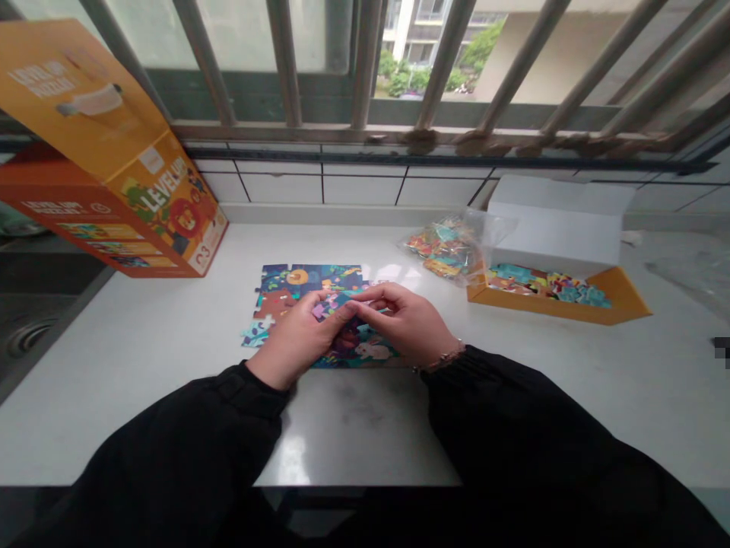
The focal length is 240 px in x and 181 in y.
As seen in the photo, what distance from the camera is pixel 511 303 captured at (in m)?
0.42

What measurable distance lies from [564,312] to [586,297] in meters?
0.04

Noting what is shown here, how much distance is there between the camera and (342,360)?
33.3cm

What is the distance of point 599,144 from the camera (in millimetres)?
430

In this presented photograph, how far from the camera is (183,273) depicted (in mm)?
384

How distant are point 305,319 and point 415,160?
1.284ft

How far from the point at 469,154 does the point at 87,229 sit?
0.57 meters

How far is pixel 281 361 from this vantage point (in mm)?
241

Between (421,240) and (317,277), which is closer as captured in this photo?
(317,277)

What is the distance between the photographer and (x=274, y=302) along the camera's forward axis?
38.5cm

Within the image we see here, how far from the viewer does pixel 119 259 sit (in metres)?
0.33

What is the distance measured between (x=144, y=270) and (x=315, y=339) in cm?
33.8

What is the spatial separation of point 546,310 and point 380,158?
0.43 meters

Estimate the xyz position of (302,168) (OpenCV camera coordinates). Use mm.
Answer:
(-110, -245, 420)

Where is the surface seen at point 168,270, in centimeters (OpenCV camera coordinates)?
(-32.2, -0.8, 36.8)

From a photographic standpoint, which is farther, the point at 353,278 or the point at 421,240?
the point at 421,240

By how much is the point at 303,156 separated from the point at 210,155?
6.02 inches

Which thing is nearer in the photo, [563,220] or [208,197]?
[208,197]

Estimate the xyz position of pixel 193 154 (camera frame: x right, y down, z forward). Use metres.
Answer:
(-0.282, -0.260, 0.374)

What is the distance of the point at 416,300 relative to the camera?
0.966 ft

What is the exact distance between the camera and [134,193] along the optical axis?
0.826ft
